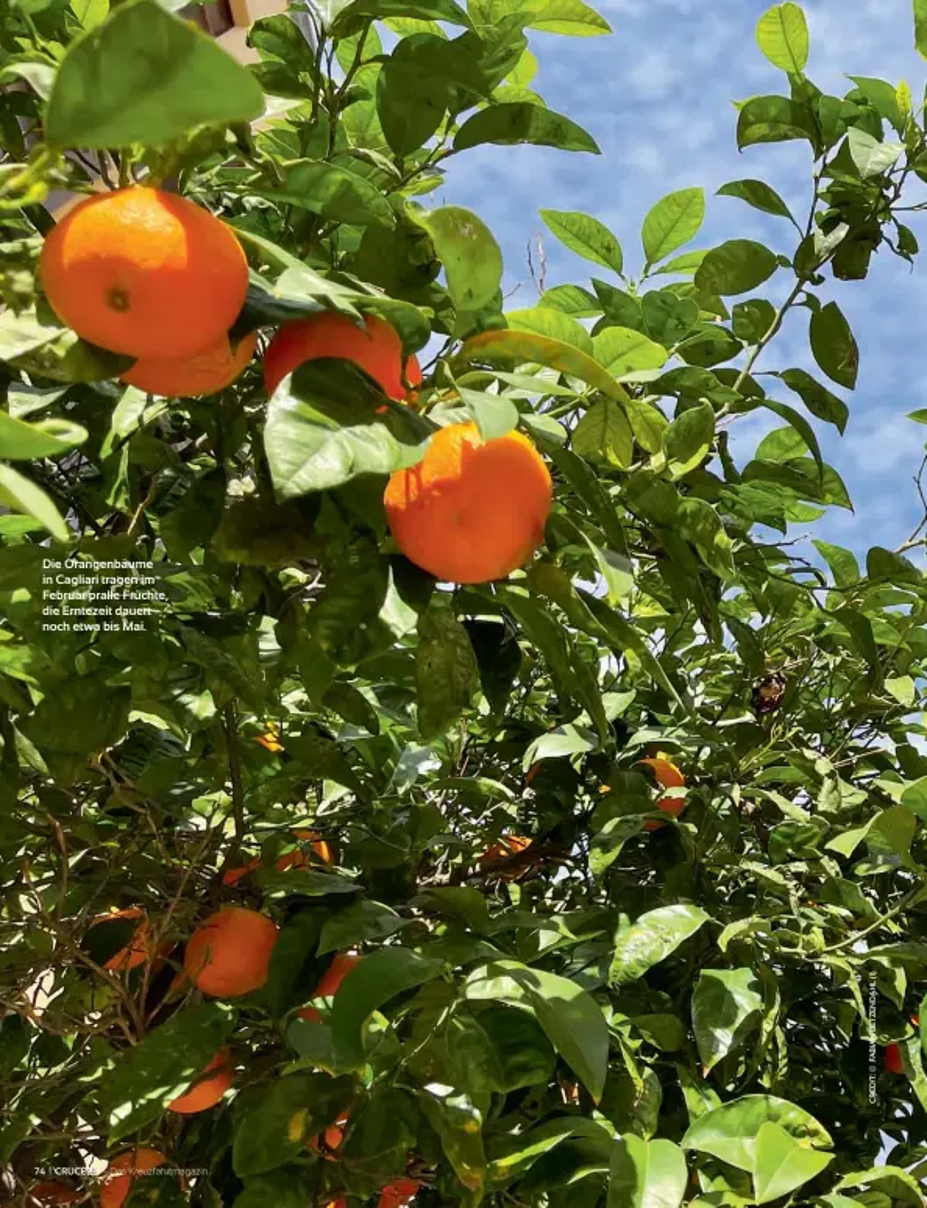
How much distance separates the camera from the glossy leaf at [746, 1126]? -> about 84.7 cm
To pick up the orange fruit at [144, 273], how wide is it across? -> about 7.6 cm
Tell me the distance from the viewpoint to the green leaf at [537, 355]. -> about 66.3 cm
